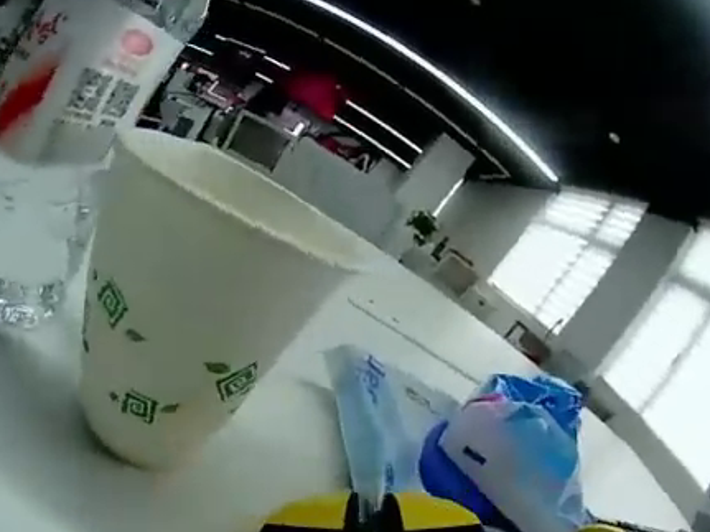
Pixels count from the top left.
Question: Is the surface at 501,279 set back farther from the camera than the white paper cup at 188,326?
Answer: yes

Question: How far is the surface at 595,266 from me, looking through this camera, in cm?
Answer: 293.9 centimeters

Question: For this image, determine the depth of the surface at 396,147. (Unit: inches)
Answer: 203.2 inches

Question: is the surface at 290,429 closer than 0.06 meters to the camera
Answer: no

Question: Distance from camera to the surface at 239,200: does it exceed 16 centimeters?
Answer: no

